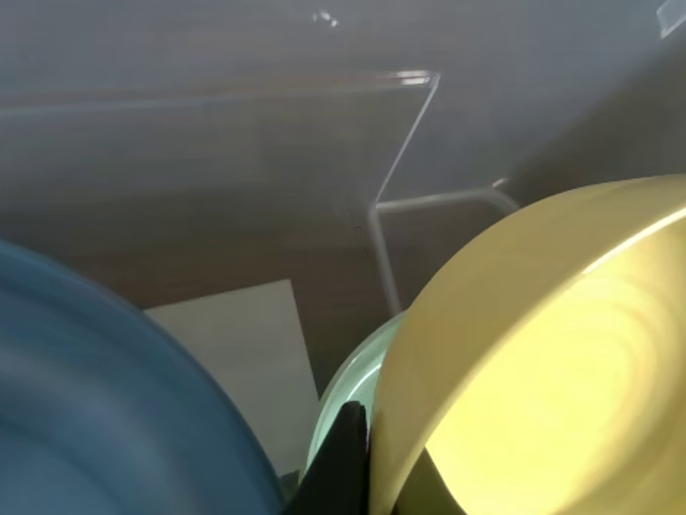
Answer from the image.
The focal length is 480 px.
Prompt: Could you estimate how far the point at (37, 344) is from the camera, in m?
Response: From the viewpoint of this photo, the point at (37, 344) is 0.132m away.

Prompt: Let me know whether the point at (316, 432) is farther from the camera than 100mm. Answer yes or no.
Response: yes

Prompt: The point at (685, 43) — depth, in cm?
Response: From where the picture was taken, the point at (685, 43) is about 12.8cm away.

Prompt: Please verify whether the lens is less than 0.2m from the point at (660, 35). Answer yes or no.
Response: yes

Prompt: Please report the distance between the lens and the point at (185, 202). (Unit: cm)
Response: The camera sees the point at (185, 202) at a depth of 19.8cm.

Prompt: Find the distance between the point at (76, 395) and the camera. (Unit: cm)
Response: The point at (76, 395) sits 14.0cm from the camera.

